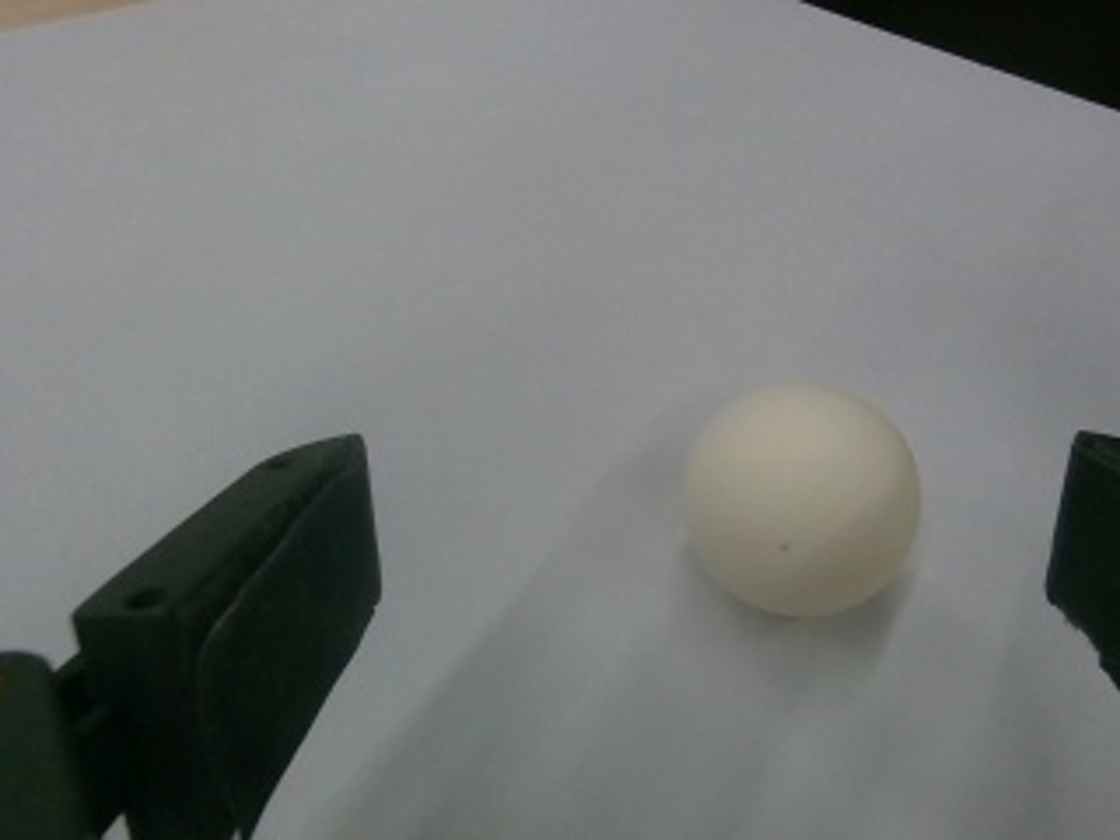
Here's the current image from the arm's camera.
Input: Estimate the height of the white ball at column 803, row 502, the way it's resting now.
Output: 0.040 m
